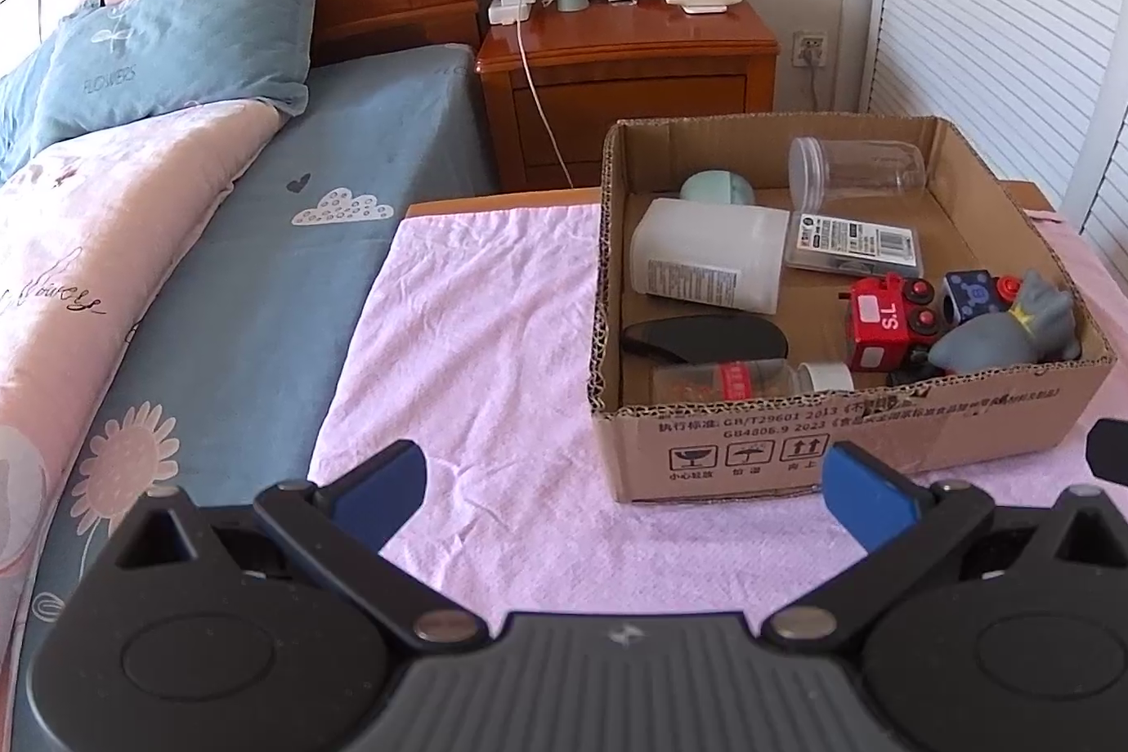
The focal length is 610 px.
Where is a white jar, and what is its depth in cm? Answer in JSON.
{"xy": [710, 256], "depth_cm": 32.0}
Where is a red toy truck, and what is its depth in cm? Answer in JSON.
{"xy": [886, 321], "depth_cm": 29.5}
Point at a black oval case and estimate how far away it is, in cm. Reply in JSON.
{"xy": [706, 339], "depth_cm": 31.7}
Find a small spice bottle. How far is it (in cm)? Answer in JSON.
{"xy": [739, 380], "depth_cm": 26.0}
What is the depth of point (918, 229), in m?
0.395
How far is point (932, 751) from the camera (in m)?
0.038
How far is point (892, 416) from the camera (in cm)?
23.5
